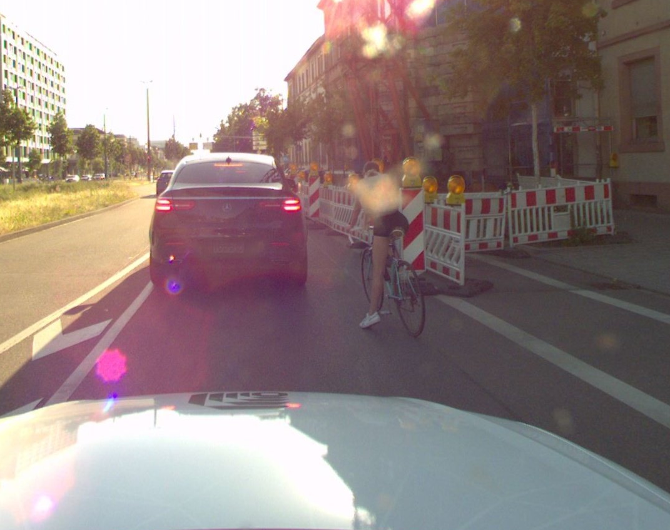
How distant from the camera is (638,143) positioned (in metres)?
15.6

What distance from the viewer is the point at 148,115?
69.2 meters

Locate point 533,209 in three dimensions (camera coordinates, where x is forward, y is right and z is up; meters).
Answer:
(12.28, 3.57, 1.12)

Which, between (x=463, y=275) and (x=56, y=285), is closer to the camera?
(x=56, y=285)

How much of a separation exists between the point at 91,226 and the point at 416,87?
31.8 ft

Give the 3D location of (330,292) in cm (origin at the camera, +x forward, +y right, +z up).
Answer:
(780, -14, -30)

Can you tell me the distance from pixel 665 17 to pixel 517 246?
697cm

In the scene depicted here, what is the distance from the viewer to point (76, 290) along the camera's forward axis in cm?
727

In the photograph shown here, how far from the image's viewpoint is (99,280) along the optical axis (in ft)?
26.4

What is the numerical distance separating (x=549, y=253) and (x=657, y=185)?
5.88m

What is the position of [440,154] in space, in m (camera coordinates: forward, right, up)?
(15.85, 2.49, 2.82)

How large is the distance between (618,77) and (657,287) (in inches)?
378

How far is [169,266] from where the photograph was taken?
293 inches

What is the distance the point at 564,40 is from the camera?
11347 mm

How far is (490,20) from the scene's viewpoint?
1162 centimetres

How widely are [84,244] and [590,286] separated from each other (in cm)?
876

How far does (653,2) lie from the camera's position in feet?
47.7

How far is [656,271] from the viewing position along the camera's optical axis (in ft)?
29.8

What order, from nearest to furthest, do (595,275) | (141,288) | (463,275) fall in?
1. (141,288)
2. (463,275)
3. (595,275)

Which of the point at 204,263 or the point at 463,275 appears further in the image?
the point at 463,275

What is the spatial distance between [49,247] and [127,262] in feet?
9.22

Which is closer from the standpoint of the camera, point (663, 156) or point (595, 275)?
point (595, 275)

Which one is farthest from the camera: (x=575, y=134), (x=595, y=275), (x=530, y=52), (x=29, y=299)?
(x=575, y=134)
